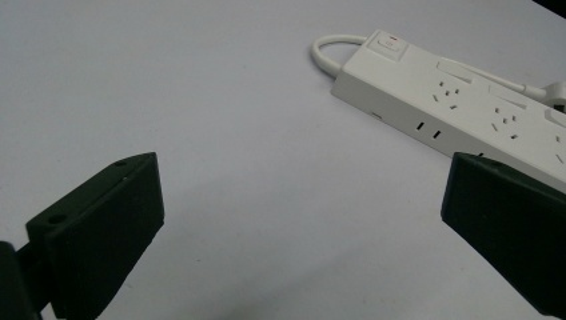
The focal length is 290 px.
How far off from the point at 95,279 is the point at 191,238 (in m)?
0.080

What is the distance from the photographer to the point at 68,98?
17.7 cm

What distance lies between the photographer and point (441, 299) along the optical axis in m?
0.145

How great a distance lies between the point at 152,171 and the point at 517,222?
0.318 feet

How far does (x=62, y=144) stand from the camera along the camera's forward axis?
0.157 metres

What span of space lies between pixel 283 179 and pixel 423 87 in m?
0.133

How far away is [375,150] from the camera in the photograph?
0.201 metres

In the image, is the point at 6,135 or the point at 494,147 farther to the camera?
the point at 494,147

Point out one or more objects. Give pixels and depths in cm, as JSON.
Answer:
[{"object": "power strip", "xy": [466, 106], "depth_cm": 21.3}]

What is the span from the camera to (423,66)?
0.776ft

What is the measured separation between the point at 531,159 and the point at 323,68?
0.524 feet

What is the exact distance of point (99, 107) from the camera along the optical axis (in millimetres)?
177

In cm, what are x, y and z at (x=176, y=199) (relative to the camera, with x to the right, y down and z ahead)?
(-5.5, 2.0, 15.1)

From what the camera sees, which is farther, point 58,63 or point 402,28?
point 402,28

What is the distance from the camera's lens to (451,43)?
33.0 cm

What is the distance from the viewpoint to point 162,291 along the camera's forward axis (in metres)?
0.124

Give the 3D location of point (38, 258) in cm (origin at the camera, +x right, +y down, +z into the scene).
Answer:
(-4.6, 1.8, 5.4)

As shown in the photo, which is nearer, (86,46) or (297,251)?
(297,251)
